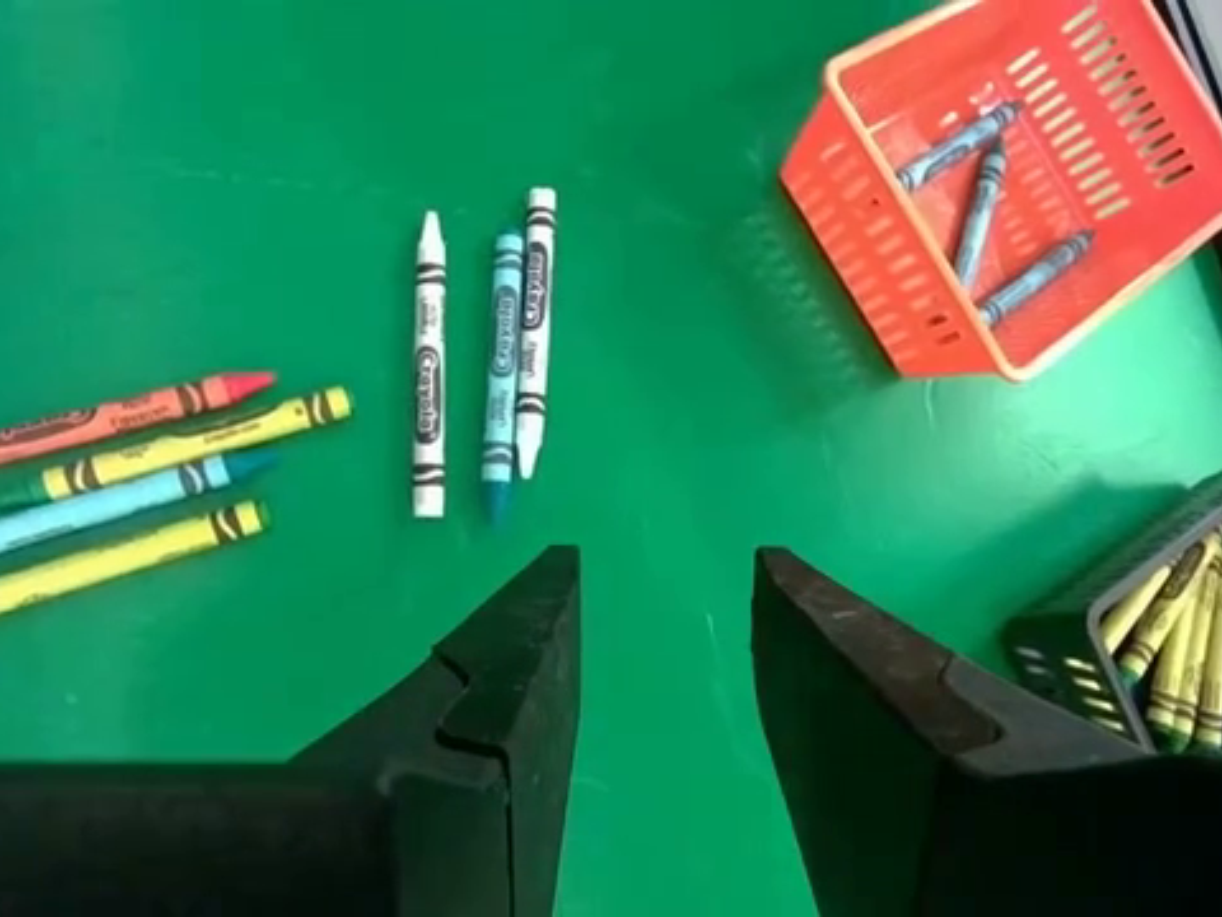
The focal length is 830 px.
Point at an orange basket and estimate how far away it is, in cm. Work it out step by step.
Position in the image: (1027, 177)
Endpoints: (837, 274), (1185, 61)
Apparent size = √((1185 − 837)² + (274 − 61)²) = 408 px
Real size ≈ 15.1 cm
Depth = focal length × real size / apparent size = 830 × 15.1 / 408 = 30.7 cm
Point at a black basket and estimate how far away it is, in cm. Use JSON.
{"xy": [1220, 612], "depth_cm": 32.2}
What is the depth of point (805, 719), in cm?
8.6
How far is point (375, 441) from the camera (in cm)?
24.0
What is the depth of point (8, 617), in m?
0.20
